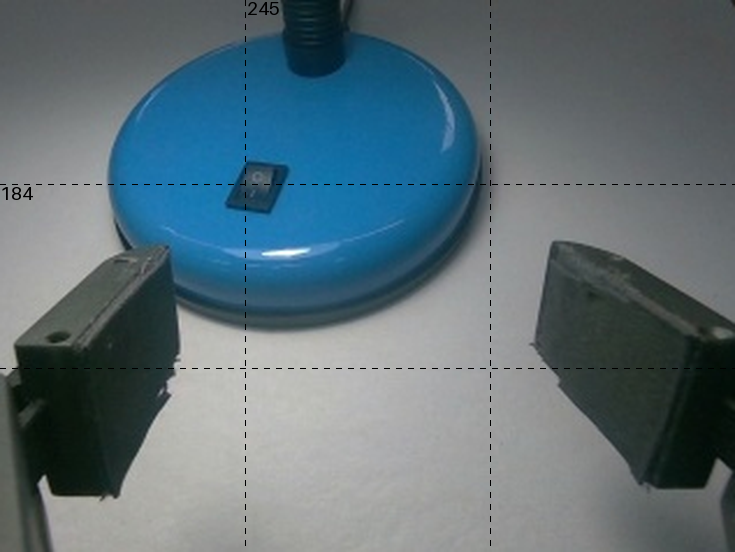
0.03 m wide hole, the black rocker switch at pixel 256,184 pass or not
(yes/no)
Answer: yes
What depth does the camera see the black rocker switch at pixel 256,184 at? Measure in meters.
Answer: From the lens, the black rocker switch at pixel 256,184 is about 0.17 m away.
